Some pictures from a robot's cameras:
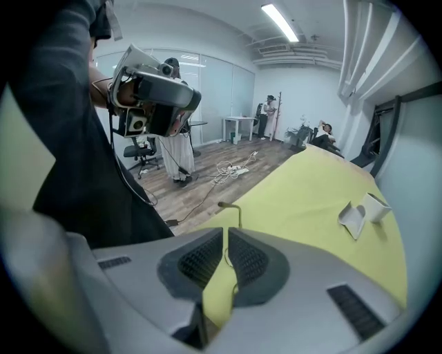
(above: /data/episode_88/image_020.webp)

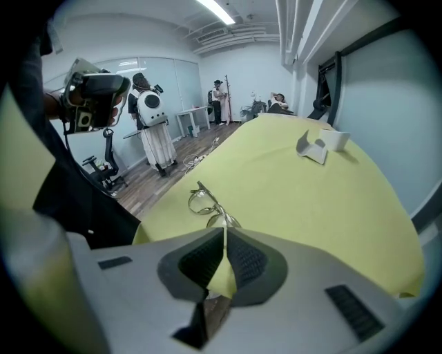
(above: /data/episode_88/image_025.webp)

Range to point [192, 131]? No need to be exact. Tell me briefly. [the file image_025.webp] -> 2.8 m or so.
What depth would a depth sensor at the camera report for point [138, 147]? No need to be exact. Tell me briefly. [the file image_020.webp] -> About 1.5 m.
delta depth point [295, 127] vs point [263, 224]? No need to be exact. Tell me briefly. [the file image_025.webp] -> Around 0.4 m deeper.
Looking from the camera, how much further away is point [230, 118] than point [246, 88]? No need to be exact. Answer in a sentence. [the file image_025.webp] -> Point [230, 118] is farther by 0.8 m.
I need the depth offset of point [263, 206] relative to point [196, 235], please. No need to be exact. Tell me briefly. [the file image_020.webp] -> By about 0.2 m.
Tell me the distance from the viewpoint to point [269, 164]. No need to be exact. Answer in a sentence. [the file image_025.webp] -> I'd say 0.3 m.
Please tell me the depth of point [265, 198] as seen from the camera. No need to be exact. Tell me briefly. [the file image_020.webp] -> Looks like 0.3 m.
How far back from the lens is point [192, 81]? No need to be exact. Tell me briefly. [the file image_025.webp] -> Somewhere near 2.6 m.
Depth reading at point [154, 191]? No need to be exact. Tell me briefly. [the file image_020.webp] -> 1.3 m or so.
